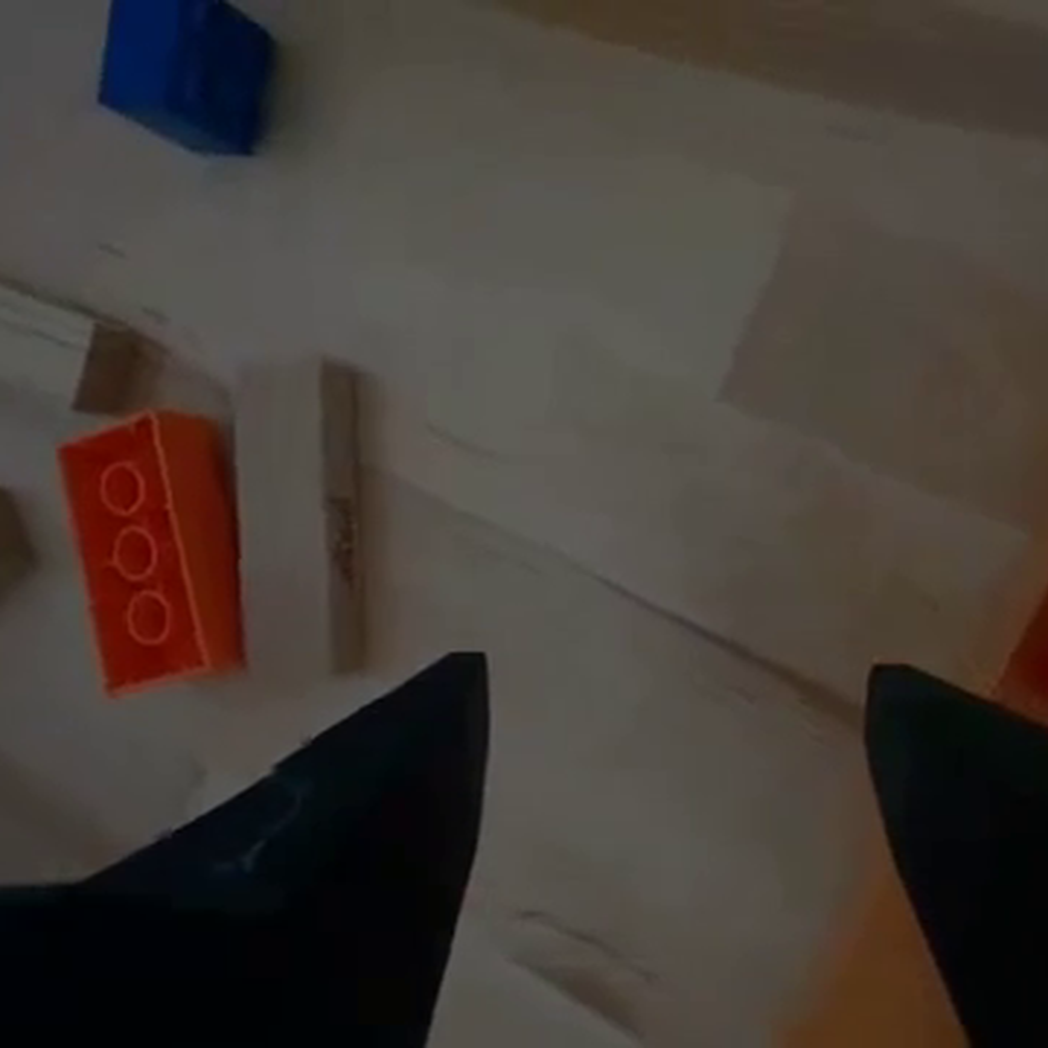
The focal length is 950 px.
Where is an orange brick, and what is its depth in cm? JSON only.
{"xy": [141, 470], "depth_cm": 22.7}
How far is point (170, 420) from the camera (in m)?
0.23
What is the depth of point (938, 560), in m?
0.19
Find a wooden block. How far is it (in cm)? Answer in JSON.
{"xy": [13, 336], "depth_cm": 24.8}
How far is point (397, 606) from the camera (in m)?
0.23
